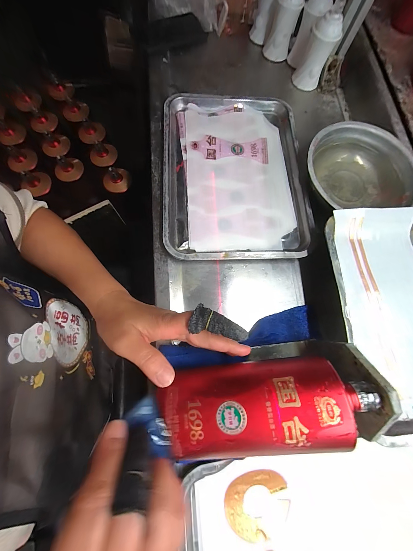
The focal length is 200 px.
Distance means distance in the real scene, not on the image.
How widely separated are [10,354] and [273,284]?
0.333 m

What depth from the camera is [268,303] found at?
334 millimetres

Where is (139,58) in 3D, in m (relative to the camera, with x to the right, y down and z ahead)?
(-0.200, -0.649, 0.612)

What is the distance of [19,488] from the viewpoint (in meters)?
0.160

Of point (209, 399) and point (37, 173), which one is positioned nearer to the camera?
point (209, 399)

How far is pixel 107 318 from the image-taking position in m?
0.208

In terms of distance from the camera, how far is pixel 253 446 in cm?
18.2

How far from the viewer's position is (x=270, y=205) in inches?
14.75

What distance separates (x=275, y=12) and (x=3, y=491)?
2.622 ft

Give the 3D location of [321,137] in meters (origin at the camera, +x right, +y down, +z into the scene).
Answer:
(0.204, -0.244, 0.363)

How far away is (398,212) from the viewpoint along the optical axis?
317 mm

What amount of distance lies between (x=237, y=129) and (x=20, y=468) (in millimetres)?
560

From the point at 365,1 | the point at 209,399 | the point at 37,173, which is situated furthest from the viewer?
the point at 37,173

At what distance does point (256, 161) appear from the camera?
397 mm

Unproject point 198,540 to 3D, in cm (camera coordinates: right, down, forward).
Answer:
(-0.9, 31.8, 24.5)

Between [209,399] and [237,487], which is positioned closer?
[209,399]

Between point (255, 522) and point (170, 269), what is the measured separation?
13.66 inches

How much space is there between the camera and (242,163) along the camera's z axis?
392 mm

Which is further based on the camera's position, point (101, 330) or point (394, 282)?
point (394, 282)

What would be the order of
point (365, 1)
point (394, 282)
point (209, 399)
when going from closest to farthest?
point (209, 399), point (394, 282), point (365, 1)

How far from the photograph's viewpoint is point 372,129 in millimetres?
372

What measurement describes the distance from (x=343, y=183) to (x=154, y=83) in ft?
1.667

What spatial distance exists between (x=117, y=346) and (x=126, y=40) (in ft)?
2.699
